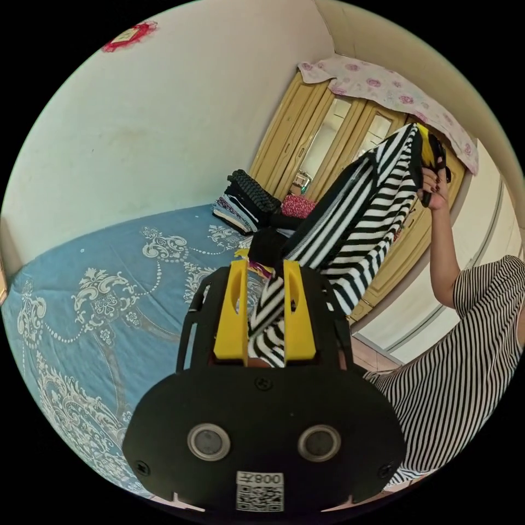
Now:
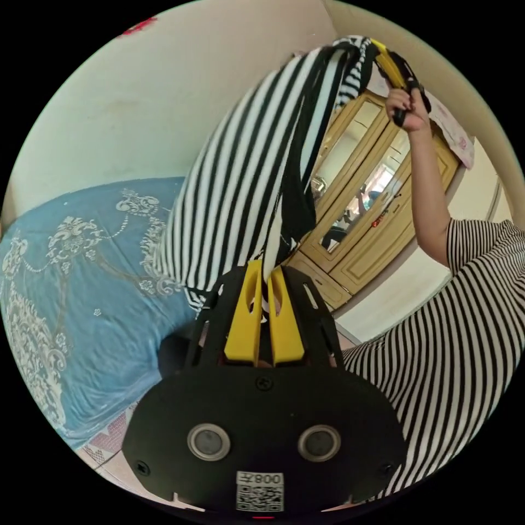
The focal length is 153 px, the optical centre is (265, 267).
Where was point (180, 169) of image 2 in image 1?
[196, 198]
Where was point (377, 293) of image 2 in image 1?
[396, 304]
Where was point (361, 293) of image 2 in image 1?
[380, 305]
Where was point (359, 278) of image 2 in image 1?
[379, 291]
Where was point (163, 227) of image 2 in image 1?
[201, 274]
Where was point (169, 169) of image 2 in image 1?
[187, 199]
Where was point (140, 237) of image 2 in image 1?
[182, 289]
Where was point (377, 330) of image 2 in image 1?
[394, 338]
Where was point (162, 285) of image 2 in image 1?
hidden
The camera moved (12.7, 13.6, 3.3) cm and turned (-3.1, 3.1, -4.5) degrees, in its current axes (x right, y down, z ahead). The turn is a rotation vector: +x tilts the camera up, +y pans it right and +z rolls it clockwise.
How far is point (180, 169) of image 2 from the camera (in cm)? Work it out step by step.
In image 1: (196, 198)
Lens distortion: too large to triangulate
Depth ~ 89.3 cm
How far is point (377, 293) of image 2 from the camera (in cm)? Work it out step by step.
In image 1: (396, 304)
Lens distortion: too large to triangulate
Depth ~ 107.9 cm
